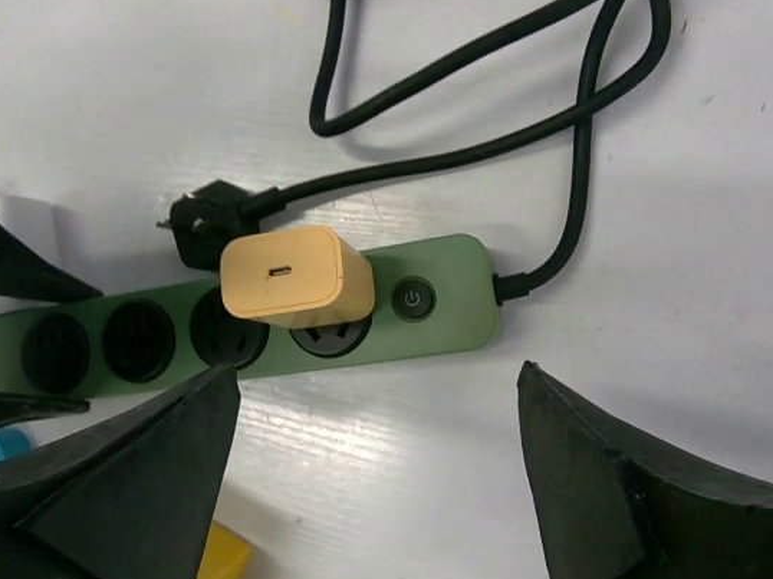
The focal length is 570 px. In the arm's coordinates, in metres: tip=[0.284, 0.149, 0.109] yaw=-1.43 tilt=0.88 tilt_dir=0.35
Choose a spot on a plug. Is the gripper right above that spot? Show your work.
Plug: pixel (295, 279)
Going straight down, the gripper lands at: (430, 354)
Gap right in the picture ≈ -0.035 m
Gap up in the picture ≈ 0.028 m
Picture right, in the arm's axes = (cos(yaw), sin(yaw)) = (cos(-1.43), sin(-1.43)) = (0.140, -0.990)
Picture up, in the arm's axes = (-sin(yaw), cos(yaw)) = (0.990, 0.140)
Move = gap right · picture right + gap up · picture up = -0.035 · (0.140, -0.990) + 0.028 · (0.990, 0.140) = (0.023, 0.039) m
New position = tip + move = (0.284, 0.149) + (0.023, 0.039) = (0.307, 0.188) m
Distance to move = √(0.023² + 0.039²) = 0.045 m
Lined up (within 0.02 m)? 0.045 ≥ 0.02, so no
